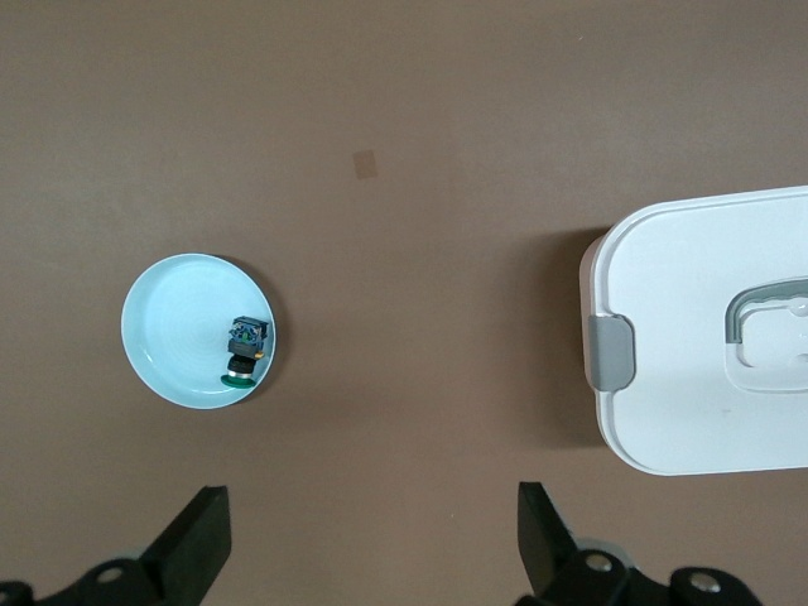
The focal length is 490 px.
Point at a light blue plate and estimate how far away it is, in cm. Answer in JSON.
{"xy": [177, 341], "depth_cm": 59.3}
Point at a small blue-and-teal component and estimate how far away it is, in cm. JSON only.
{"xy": [244, 350], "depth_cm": 55.6}
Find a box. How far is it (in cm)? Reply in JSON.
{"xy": [707, 328], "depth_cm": 40.3}
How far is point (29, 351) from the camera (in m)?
0.61
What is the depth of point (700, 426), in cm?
41.5
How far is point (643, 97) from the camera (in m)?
0.52
